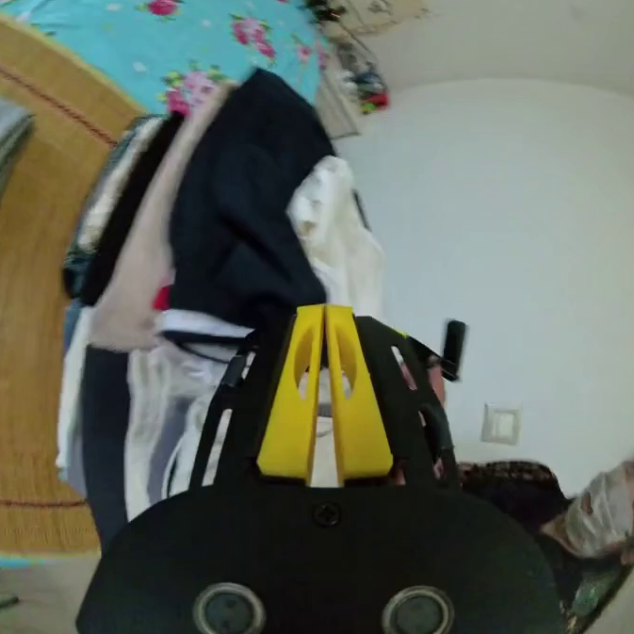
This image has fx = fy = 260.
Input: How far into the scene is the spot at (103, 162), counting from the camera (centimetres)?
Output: 27.2 cm
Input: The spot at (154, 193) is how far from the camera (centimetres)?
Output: 19.6 cm
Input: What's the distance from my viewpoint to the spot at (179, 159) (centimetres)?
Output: 18.6 cm
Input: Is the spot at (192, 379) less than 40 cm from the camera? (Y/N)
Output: Y
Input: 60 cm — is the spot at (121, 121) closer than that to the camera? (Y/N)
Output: Y
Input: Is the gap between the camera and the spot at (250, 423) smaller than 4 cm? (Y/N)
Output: N
